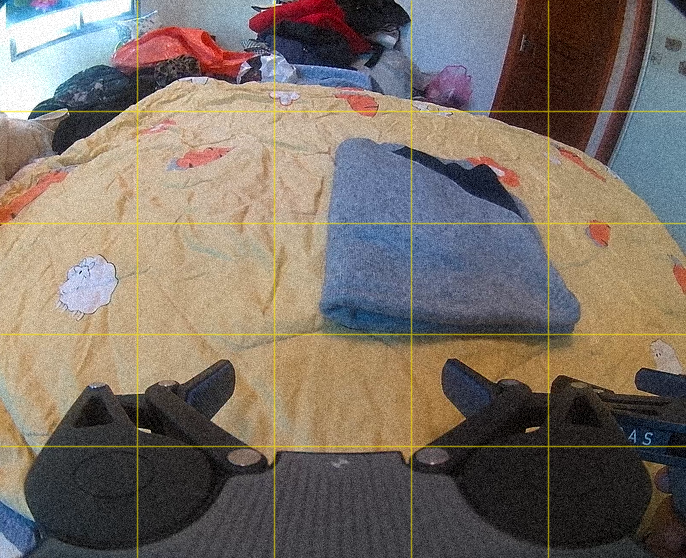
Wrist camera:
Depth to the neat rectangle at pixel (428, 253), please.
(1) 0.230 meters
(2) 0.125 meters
1
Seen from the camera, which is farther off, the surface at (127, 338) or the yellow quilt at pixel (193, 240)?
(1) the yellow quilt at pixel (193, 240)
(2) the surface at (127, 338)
1
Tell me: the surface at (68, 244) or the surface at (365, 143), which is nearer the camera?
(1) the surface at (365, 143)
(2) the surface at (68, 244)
2
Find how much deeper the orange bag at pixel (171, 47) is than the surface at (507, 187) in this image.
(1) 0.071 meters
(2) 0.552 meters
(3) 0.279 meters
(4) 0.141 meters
3
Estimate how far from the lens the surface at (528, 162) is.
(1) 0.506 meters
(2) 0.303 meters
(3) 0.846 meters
1
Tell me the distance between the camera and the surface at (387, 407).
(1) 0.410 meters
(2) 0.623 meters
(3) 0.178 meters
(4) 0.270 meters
3
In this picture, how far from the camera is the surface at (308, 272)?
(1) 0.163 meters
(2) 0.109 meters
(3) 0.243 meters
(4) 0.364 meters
3
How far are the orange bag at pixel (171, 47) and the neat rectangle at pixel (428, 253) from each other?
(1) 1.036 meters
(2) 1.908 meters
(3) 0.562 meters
1
